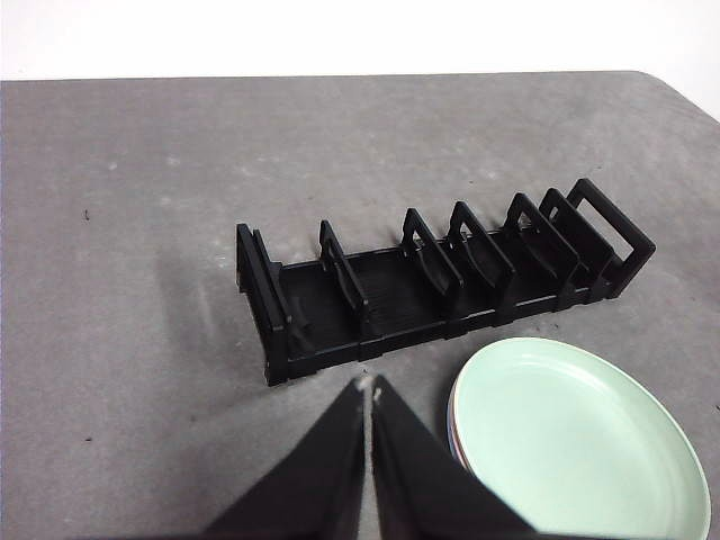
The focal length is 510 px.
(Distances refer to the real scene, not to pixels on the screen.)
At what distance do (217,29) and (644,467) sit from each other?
71.0 centimetres

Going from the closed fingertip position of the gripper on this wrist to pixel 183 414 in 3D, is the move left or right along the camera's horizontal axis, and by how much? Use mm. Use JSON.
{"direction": "left", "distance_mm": 144}

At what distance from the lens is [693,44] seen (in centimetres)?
100.3

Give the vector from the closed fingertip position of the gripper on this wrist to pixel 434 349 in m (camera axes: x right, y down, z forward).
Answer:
(0.062, 0.045, 0.362)

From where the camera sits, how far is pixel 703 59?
1.024 meters

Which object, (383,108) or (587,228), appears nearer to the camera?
(587,228)

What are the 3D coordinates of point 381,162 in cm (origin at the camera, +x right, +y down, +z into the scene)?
(1.8, -14.4, 67.9)

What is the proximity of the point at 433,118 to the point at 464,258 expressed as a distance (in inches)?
12.63

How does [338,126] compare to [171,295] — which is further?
[338,126]

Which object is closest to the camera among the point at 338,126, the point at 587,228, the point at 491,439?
the point at 491,439

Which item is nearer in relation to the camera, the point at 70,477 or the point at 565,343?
the point at 70,477

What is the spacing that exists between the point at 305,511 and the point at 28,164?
24.61 inches

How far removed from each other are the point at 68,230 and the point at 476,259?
1.356 ft

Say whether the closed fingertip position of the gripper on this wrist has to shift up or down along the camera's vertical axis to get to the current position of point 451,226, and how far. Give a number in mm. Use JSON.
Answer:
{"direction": "up", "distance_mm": 78}

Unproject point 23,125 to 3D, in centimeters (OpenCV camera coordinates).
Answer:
(-40.6, -17.1, 60.2)

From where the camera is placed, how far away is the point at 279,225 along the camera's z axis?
0.563m

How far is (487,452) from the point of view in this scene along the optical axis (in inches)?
16.26

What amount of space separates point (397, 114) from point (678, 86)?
0.676 metres

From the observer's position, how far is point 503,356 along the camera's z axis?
1.521 feet

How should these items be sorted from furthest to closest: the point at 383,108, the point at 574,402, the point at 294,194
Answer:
1. the point at 383,108
2. the point at 294,194
3. the point at 574,402

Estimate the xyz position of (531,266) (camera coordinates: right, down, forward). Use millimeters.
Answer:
(175, -5, 549)

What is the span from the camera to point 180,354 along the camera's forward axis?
43.3 cm

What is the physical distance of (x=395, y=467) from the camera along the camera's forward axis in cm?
8.3

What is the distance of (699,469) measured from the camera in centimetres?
40.2

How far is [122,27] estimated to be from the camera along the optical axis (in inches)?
25.83

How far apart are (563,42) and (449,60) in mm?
225

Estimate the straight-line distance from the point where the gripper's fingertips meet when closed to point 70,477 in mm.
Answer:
330
